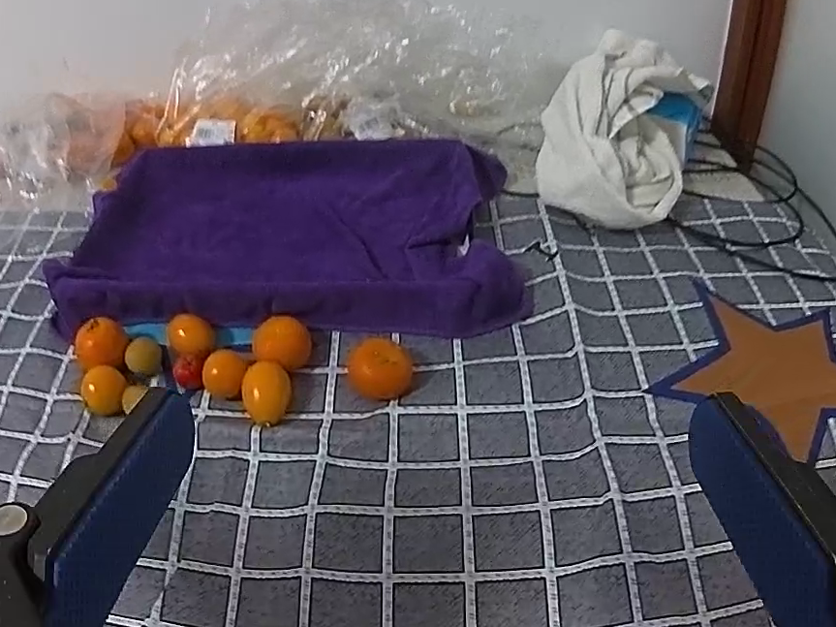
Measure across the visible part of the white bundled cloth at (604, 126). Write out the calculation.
Actual size ≈ 13.5 cm
Opposite edges: (546, 108), (680, 150)
Size in pixels = √((680 - 546)² + (150 - 108)²) = 140 px
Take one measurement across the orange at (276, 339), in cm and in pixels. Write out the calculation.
Actual size ≈ 4.1 cm
Opposite edges: (253, 331), (311, 351)
Size in pixels = √((311 - 253)² + (351 - 331)²) = 61 px
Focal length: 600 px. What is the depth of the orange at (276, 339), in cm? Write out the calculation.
Distance = focal length · actual size / size in pixels = 600 · 4.1 / 61 = 40.3 cm
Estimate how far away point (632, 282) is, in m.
0.455
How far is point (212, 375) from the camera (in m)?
0.358
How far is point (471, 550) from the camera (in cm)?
28.3
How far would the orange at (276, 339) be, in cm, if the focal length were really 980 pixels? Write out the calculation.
Distance = focal length · actual size / size in pixels = 980 · 4.1 / 61 = 65.9 cm
